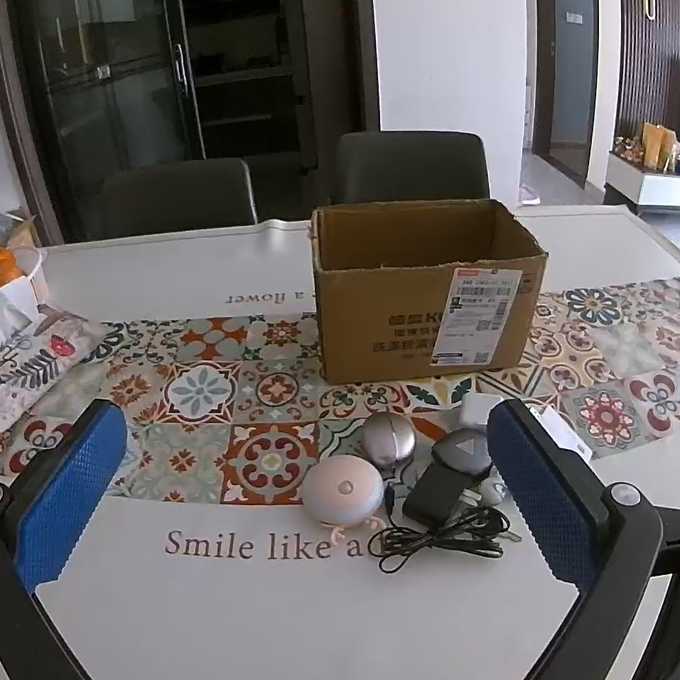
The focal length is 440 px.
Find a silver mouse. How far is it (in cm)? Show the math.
Pixel: (388, 435)
Opposite edges: (362, 447), (415, 432)
Size in pixels = sqrt((415 - 362)^2 + (447 - 432)^2) = 55 px
Physical size: about 5.3 cm
Distance = focal length * physical size / size in pixels = 440 * 5.3 / 55 = 42.4 cm
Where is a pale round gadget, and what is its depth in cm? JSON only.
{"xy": [344, 491], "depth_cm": 34.3}
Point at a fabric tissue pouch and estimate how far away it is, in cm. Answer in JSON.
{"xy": [35, 357], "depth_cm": 49.1}
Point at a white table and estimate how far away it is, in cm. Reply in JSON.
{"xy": [283, 614], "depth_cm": 27.7}
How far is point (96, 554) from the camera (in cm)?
32.1
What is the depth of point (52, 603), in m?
0.268
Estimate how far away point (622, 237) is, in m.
0.714
